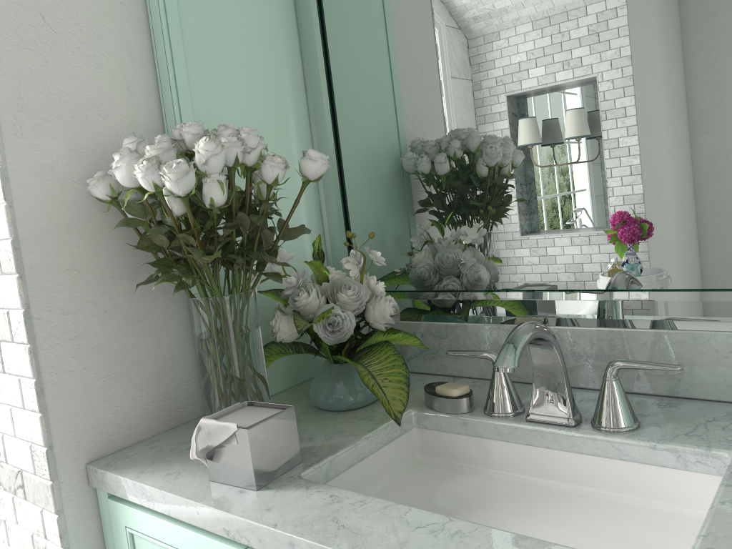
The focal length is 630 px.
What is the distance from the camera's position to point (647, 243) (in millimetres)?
1234

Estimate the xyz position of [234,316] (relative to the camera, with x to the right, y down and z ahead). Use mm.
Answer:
(-251, 130, 1207)

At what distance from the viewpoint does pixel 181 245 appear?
111cm

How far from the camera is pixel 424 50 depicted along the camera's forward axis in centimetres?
148

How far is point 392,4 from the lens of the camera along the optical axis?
4.99 ft

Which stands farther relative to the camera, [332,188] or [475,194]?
[332,188]

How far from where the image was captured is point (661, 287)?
1228mm

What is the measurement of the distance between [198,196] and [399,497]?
2.21 ft

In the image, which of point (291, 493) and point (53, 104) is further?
point (53, 104)

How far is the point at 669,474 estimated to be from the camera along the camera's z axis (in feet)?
3.40

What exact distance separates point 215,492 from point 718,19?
119 centimetres

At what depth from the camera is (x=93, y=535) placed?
1.26 m

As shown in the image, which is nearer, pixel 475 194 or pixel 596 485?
pixel 596 485

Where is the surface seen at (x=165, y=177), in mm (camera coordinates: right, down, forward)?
(-334, -117, 1056)

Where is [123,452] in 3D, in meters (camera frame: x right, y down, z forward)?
(-0.50, 0.42, 1.30)

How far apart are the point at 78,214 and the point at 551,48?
1.02m

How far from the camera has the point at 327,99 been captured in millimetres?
1671

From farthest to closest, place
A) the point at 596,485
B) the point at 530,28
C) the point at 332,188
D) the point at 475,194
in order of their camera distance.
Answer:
1. the point at 332,188
2. the point at 475,194
3. the point at 530,28
4. the point at 596,485

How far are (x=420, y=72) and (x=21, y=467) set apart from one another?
1.21 m

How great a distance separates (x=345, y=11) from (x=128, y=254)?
31.8 inches

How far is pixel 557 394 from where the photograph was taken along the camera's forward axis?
3.86 feet

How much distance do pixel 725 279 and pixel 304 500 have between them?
0.84 metres

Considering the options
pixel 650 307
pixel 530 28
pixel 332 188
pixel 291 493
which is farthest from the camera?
pixel 332 188
